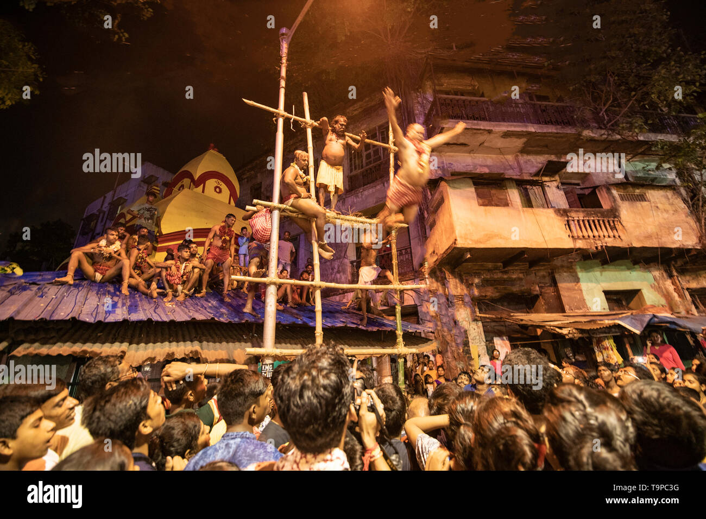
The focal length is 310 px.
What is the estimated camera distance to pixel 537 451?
155cm

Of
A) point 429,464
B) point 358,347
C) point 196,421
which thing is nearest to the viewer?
point 429,464

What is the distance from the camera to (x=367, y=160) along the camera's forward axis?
16609mm

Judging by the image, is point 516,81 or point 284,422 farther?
point 516,81

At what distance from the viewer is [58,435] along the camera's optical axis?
7.63 feet

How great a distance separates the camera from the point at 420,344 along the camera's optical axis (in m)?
8.48

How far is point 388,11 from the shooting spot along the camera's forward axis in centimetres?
1345

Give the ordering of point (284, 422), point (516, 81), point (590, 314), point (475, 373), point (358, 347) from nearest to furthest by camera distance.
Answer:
point (284, 422) < point (475, 373) < point (358, 347) < point (590, 314) < point (516, 81)

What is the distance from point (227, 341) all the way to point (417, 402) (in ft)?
14.0

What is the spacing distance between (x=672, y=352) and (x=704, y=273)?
7140 millimetres

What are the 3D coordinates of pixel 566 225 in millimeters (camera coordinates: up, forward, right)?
(1382, 12531, 8698)

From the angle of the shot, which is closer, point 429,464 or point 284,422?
point 284,422

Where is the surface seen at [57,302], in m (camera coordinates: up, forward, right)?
(-0.80, 5.68, -5.45)

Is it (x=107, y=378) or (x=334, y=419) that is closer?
(x=334, y=419)

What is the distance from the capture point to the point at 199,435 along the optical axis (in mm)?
2863

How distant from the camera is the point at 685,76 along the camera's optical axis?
42.5 feet

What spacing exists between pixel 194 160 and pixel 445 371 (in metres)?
14.4

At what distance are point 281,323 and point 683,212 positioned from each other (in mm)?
17256

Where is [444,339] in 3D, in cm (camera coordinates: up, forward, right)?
(-307, 1189, 353)

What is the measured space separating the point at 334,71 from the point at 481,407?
57.4ft

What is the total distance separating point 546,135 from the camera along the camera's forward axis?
1407 cm

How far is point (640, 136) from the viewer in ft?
47.3
